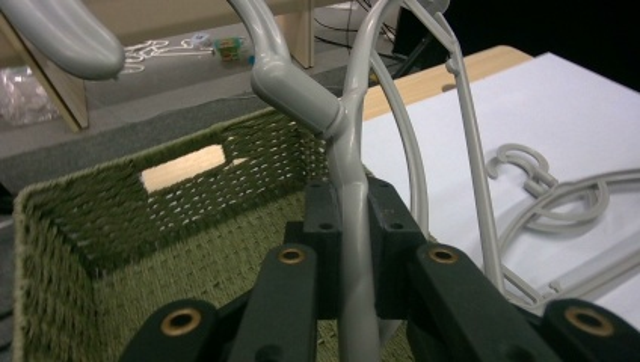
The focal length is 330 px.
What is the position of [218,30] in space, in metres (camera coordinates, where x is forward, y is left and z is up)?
(2.157, 0.675, 0.997)

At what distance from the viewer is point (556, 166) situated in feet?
1.492

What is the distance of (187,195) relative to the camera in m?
0.344

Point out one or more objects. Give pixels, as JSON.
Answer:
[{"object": "hanger", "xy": [302, 92]}]

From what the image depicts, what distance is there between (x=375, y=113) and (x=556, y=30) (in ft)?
3.270

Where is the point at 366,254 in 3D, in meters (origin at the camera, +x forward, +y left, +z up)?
(0.085, -0.012, -0.019)

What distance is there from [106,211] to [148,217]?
0.040 meters

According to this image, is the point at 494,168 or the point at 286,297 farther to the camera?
the point at 494,168

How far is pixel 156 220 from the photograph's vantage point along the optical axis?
0.341 metres

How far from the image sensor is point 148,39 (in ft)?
4.700

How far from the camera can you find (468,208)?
404mm

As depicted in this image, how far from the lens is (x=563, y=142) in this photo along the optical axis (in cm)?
49.0

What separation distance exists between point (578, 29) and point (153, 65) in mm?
2047

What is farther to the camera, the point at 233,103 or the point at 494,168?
the point at 233,103

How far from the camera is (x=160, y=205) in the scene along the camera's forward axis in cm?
33.2

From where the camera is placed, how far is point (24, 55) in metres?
1.261

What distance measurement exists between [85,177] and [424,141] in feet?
1.371

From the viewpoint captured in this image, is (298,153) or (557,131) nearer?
(298,153)
